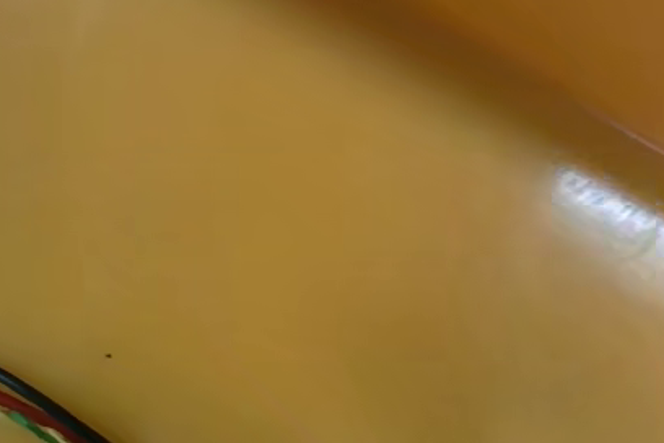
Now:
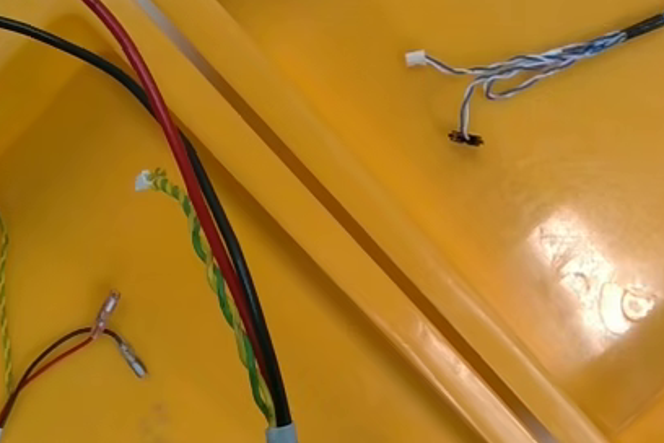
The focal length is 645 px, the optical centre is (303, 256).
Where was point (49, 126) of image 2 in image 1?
out of view
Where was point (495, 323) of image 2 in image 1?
out of view
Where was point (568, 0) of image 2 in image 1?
out of view
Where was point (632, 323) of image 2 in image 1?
out of view
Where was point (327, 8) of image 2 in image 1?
out of view
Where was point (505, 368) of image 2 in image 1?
out of view
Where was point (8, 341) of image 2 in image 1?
out of view
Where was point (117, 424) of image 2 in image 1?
out of view
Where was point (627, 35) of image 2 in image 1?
out of view
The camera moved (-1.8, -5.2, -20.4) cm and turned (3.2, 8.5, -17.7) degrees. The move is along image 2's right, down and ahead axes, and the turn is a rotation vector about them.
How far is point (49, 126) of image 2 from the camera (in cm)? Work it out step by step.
Same point in image 1: out of view, so can't triangulate
Depth by eye ~ 26.5 cm
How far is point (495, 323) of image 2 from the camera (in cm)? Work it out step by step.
Same point in image 1: out of view, so can't triangulate
Depth by eye ~ 23.2 cm
